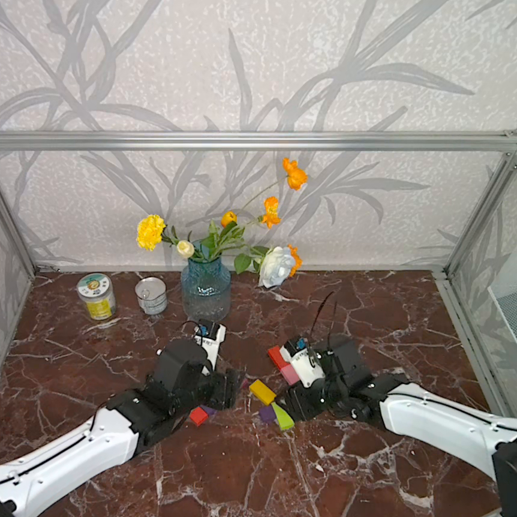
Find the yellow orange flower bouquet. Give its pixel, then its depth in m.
(275, 265), 0.851 m
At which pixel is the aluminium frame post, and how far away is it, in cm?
(3, 210), 108.0 cm
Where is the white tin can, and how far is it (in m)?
(150, 291), 1.107 m
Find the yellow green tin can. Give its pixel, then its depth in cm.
(98, 291), 107.0 cm
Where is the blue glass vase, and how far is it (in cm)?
(207, 285), 103.8 cm
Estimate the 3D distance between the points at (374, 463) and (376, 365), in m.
0.24
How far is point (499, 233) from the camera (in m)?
1.08
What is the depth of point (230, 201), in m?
1.12
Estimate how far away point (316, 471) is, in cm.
87.8
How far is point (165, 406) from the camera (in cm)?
63.0
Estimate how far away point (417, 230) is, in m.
1.18
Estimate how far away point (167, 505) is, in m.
0.84
